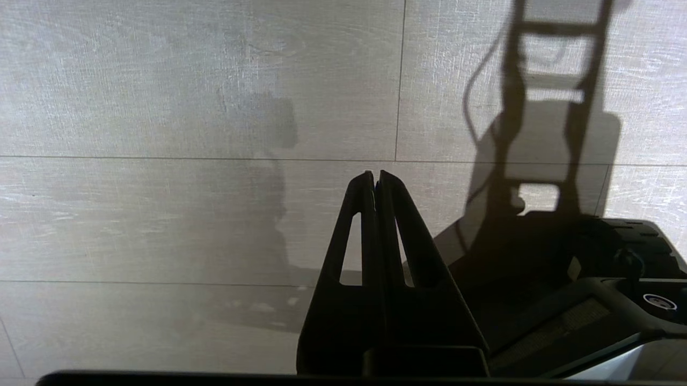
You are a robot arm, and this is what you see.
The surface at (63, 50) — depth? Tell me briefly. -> Relative to the camera, the surface at (63, 50) sits at a depth of 0.413 meters.
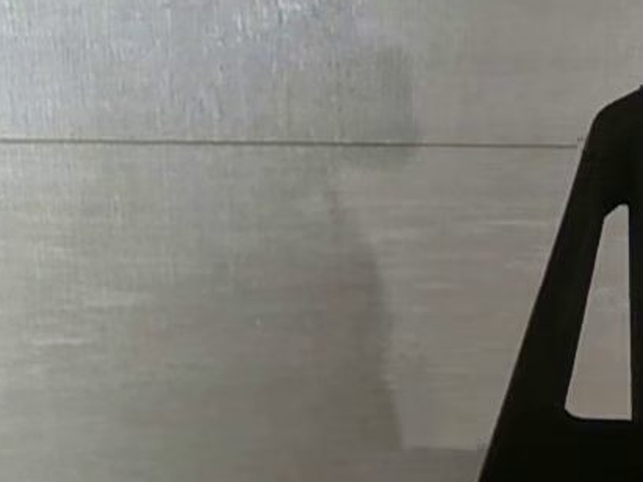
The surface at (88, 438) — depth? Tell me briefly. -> Relative to the camera, the surface at (88, 438) sits at a depth of 0.613 meters.
